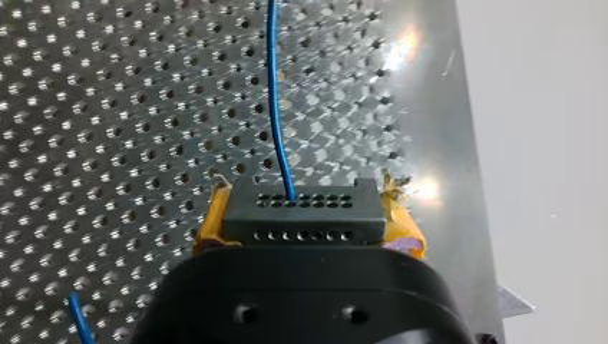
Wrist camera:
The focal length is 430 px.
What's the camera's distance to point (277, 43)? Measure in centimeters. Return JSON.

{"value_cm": 30.6}

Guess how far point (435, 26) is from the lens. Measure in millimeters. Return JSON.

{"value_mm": 311}

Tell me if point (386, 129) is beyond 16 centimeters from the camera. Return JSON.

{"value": true}

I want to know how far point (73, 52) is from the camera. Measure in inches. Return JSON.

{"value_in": 11.9}

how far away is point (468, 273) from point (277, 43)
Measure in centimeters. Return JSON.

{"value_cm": 21.6}

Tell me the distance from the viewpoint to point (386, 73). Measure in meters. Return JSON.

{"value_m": 0.310}

